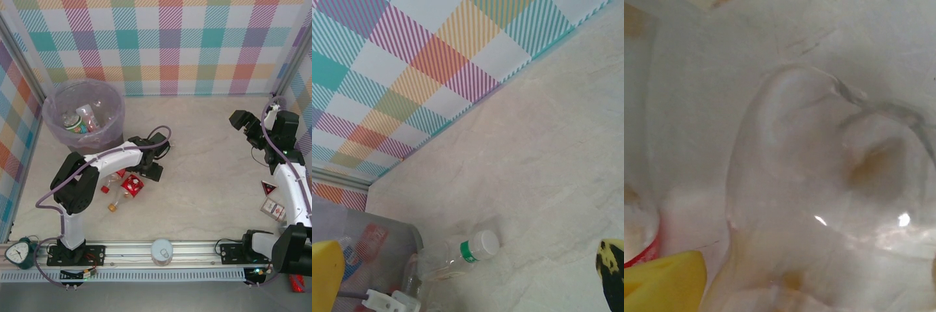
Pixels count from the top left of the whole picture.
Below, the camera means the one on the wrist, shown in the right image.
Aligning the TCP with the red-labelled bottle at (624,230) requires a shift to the left.
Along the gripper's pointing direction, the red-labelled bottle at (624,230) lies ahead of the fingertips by 4 cm.
